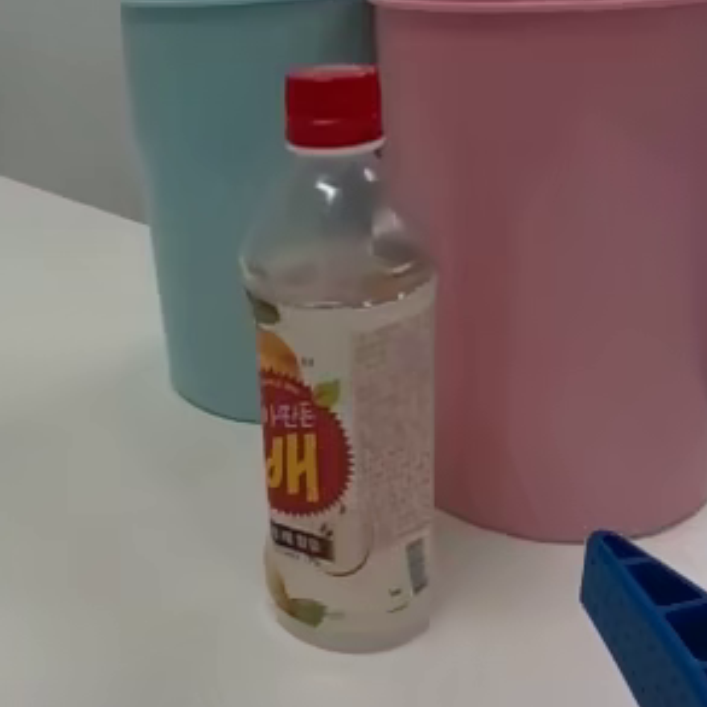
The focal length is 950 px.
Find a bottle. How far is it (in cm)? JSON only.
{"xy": [336, 367], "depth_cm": 30.6}
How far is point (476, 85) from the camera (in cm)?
33.7
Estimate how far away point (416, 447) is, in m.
0.33
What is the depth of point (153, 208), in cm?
50.6
